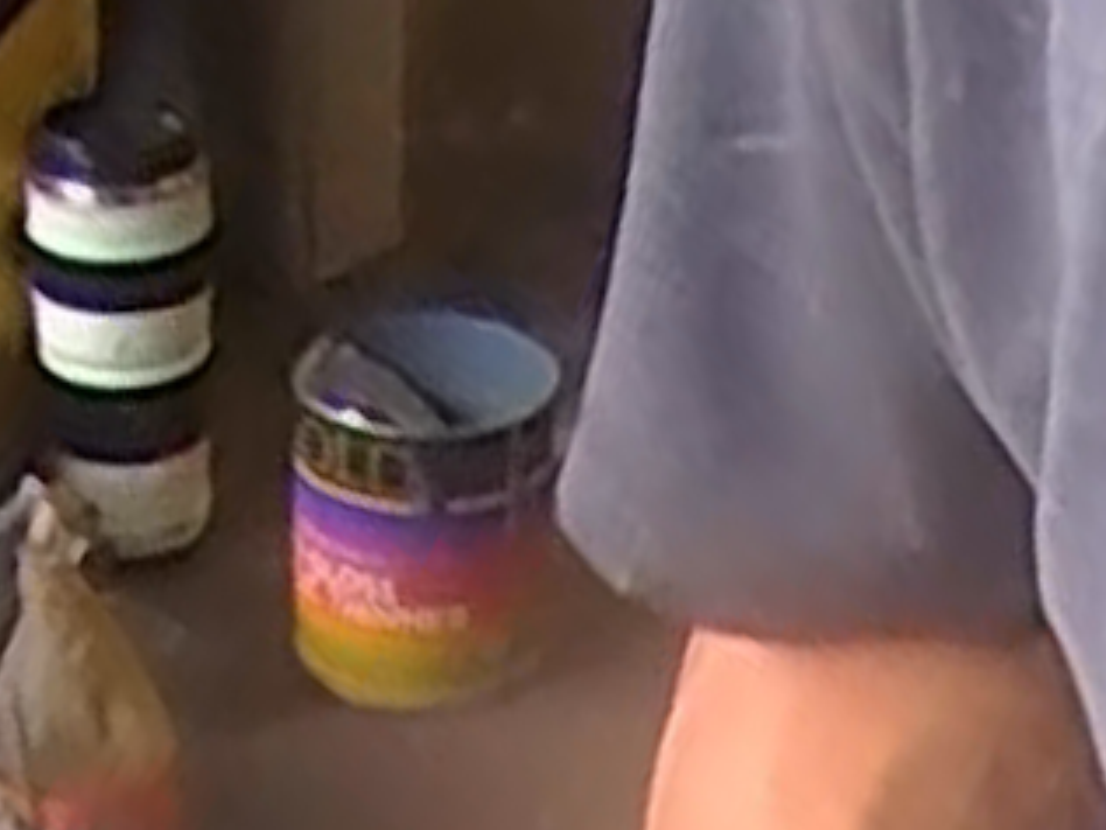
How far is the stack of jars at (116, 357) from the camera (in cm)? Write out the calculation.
Edges: (116, 95), (113, 562)
Real size: about 19.6 cm
Size in pixels = sqrt((116 - 113)^2 + (562 - 95)^2) = 467 px
Focal length: about 2730 px
Distance from the camera = focal length * real size / size in pixels = 2730 * 19.6 / 467 = 114.6 cm
